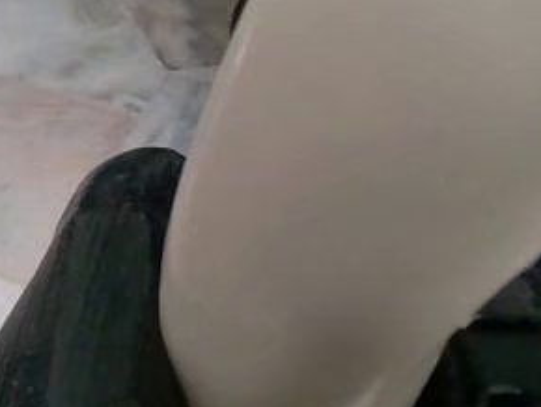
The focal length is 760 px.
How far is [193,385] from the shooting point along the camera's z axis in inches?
3.16

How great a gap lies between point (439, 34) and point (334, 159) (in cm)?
1.9

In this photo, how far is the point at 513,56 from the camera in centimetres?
7.8

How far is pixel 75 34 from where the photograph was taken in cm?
111.8

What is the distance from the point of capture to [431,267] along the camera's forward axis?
97 millimetres

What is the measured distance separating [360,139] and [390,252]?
1.6 cm

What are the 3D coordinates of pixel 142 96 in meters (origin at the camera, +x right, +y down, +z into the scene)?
(-0.180, -0.152, 1.048)

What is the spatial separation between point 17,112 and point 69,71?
0.105 meters

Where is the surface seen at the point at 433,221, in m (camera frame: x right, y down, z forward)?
(0.019, 0.002, 0.093)

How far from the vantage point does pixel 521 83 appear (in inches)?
3.13

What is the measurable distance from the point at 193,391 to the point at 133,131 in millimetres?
948

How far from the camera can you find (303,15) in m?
0.086

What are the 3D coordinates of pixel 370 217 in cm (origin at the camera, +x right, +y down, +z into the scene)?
(1.2, 0.2, 9.4)

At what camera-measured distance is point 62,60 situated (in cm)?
107.8

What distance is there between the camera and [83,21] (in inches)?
44.75

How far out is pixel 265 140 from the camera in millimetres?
94
